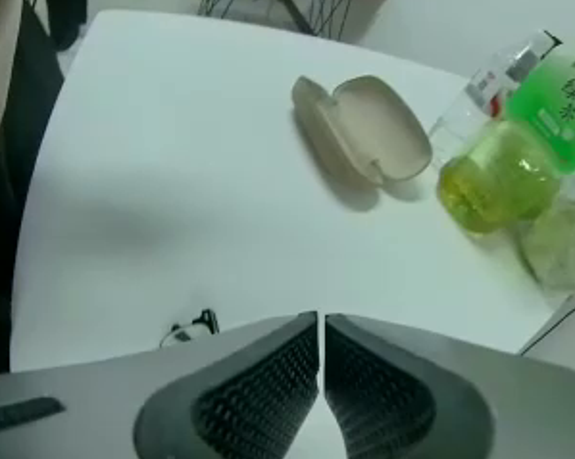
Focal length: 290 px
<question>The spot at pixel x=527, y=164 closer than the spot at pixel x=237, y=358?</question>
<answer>no</answer>
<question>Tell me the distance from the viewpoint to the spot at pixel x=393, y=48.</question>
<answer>It's roughly 130.0 cm from the lens.</answer>
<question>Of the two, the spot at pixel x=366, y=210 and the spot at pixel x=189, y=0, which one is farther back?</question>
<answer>The spot at pixel x=189, y=0 is further.</answer>
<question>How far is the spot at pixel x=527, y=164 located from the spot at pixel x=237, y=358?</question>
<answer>About 33.2 cm, straight-line.</answer>
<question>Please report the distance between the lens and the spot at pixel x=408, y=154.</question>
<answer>Looks like 32.8 cm.</answer>
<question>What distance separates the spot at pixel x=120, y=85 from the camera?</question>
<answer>It's about 28.2 cm away.</answer>
